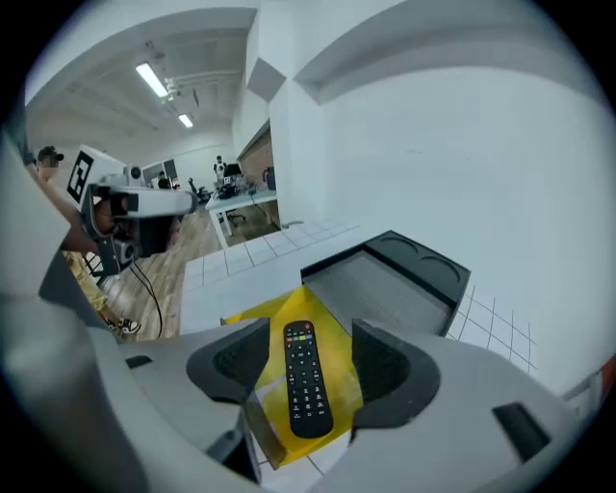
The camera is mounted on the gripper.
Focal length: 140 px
If I drew a straight line from the black remote control seen at (306, 380) to the spot seen at (329, 345), how long would it be in m?
=> The black remote control seen at (306, 380) and the spot seen at (329, 345) are 0.063 m apart.
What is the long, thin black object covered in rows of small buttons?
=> It is a remote control.
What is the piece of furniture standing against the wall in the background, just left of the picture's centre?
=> It is a white desk.
distance camera the spot at (208, 247)
Use m.
=> Seen from the camera, the spot at (208, 247) lies at a depth of 2.149 m.
Depth check: is the black remote control seen at (306, 380) in front of the spot at (334, 328) from the camera's point of view?
=> Yes.
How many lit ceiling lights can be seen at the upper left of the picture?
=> There are two lit ceiling lights.
